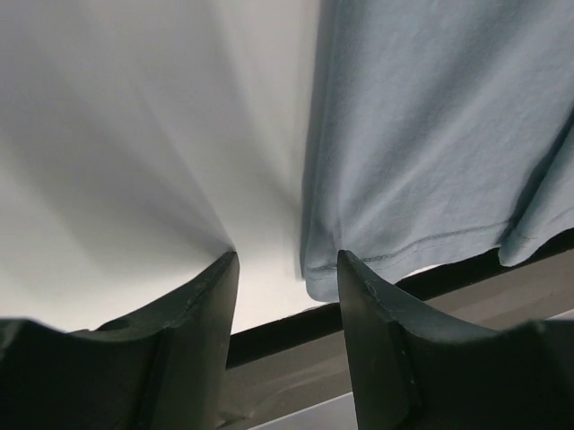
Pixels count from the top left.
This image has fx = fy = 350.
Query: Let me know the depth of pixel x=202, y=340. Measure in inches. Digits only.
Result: 3.5
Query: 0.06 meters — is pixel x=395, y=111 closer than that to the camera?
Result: no
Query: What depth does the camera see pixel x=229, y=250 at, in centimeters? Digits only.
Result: 14.5
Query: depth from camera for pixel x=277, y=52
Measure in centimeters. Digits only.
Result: 9.6
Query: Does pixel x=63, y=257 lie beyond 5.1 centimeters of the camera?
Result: yes
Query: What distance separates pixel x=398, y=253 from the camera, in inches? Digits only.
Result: 6.9
